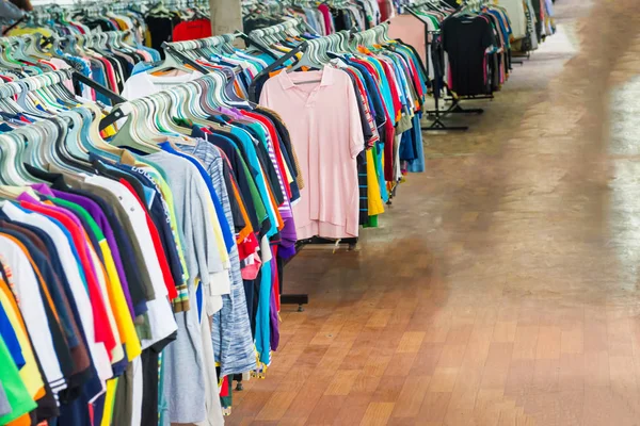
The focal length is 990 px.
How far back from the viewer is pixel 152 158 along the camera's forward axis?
3318 millimetres

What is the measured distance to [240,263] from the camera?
3.77 m

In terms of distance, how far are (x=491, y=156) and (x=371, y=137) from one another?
483 centimetres

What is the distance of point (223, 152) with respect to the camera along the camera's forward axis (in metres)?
3.66

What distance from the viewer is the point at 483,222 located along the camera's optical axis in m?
7.77

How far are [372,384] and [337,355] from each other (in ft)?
1.48

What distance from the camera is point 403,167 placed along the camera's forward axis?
711cm

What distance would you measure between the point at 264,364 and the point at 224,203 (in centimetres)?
93

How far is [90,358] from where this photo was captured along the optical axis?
2488 mm

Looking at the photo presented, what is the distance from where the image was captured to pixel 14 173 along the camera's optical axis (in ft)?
9.16

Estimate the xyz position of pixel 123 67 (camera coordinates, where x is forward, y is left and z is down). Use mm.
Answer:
(6422, 1278, -946)

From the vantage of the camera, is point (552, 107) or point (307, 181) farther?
point (552, 107)

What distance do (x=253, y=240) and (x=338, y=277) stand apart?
2.90 m

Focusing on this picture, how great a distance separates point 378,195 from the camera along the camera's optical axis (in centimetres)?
613

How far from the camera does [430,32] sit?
1052 cm

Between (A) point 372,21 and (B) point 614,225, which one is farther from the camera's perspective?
(A) point 372,21

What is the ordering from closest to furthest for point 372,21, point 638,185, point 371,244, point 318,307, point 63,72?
point 63,72, point 318,307, point 371,244, point 638,185, point 372,21

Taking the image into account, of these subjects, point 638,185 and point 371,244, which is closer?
point 371,244

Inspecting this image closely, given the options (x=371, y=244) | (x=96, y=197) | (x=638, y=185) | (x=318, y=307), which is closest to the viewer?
(x=96, y=197)

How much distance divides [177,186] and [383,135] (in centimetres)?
318

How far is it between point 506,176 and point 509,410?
5.09m

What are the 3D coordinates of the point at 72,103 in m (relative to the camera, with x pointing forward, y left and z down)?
(4.27, 1.07, -0.47)

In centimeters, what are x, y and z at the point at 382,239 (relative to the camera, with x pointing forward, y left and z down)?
(746, -47, 20)
